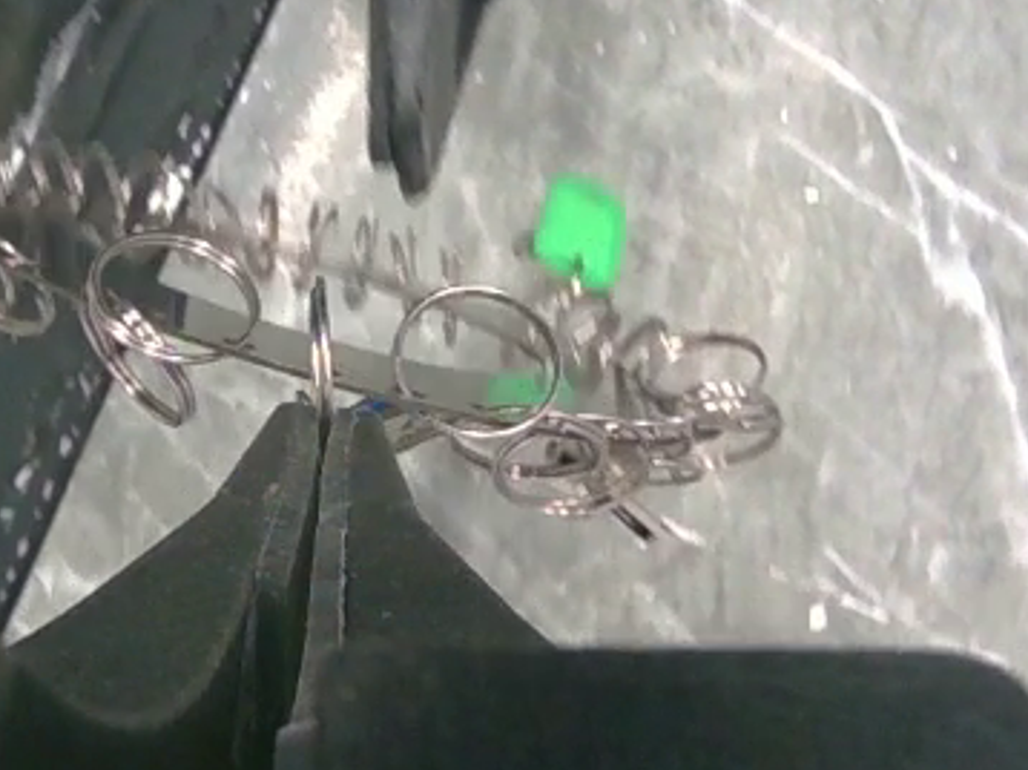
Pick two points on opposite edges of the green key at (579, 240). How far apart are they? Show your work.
Actual size ≈ 3.6 cm
Endpoints: (567, 277), (598, 184)
Size in pixels = √((598 - 567)² + (277 - 184)²) = 98 px
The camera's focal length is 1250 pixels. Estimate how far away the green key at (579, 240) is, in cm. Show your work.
Depth = focal length · actual size / size in pixels = 1250 · 3.6 / 98 = 45.9 cm
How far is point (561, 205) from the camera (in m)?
0.440
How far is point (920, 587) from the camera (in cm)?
40.8
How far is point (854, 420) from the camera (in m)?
0.419
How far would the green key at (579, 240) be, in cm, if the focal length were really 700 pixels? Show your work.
Depth = focal length · actual size / size in pixels = 700 · 3.6 / 98 = 25.7 cm
